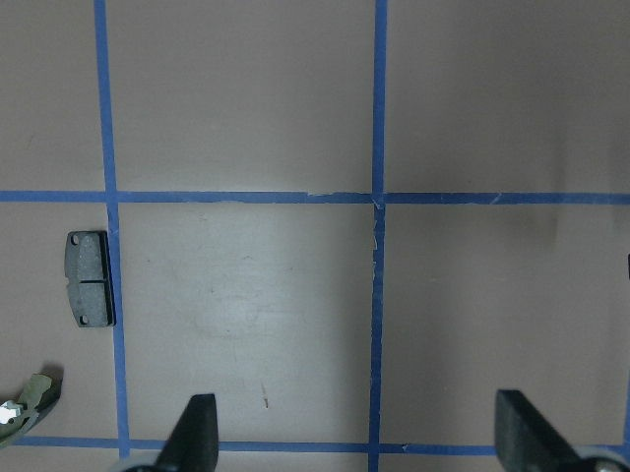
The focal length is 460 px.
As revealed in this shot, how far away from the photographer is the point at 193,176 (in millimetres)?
409

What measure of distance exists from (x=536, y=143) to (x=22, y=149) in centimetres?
45.7

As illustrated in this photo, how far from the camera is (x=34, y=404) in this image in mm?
412

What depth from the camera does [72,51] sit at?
1.303 feet

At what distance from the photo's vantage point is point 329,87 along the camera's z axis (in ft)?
1.301

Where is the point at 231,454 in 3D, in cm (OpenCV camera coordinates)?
(-8.3, 21.1, 44.4)

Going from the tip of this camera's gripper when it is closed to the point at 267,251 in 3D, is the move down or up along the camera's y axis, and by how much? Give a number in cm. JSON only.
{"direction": "up", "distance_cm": 4.5}

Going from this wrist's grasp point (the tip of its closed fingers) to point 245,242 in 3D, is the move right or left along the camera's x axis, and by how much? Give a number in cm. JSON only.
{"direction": "left", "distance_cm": 7.8}

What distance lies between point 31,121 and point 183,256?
7.08 inches

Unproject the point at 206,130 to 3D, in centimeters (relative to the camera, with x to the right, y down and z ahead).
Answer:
(-9.8, -9.5, 40.3)

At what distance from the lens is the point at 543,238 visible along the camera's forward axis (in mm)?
410

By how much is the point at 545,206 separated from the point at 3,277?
50.1 cm

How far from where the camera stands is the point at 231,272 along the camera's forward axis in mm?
420

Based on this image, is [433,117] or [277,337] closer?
[433,117]

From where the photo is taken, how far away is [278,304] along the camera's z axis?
42.3cm

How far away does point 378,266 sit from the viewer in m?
0.416

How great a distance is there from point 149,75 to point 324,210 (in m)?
0.194

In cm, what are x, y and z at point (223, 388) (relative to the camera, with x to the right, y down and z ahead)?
(-8.9, 14.4, 43.5)

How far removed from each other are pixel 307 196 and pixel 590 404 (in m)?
0.331

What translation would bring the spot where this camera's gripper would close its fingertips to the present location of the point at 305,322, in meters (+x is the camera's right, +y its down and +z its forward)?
(-0.024, 0.021, 0.264)

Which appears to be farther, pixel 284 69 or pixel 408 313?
pixel 408 313

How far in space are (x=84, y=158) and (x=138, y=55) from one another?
10.3 cm

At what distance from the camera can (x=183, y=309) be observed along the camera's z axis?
0.425m

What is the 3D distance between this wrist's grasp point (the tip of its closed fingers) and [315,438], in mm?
311
